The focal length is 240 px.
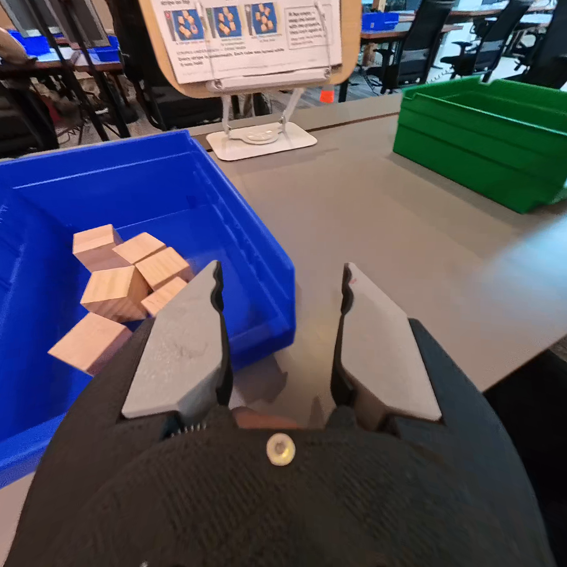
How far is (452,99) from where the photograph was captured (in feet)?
1.602

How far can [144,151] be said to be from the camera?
299mm

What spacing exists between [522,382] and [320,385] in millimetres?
338

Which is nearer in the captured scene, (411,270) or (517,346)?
(517,346)

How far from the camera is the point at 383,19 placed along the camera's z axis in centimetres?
228.3

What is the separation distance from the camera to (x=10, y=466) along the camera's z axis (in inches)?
5.10

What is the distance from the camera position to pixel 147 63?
1.415m

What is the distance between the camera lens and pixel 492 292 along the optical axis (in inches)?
10.19

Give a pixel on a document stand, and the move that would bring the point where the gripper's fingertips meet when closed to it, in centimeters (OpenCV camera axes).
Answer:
[260, 139], offset (-4.9, -30.2, 37.2)

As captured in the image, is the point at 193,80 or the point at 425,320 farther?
the point at 193,80

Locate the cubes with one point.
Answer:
[113,291]

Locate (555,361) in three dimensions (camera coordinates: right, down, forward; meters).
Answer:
(0.406, 0.116, 0.356)

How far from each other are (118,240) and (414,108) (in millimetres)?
514

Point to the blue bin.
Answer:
(190, 172)

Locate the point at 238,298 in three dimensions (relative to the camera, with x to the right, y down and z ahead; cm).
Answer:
(-4.9, 1.6, 25.7)

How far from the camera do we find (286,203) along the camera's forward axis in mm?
378

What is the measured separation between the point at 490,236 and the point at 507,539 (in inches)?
14.93

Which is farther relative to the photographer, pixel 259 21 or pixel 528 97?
pixel 528 97

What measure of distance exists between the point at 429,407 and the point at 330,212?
33.1 cm

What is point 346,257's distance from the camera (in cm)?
29.7

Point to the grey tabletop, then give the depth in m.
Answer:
[383,233], 0.327 m
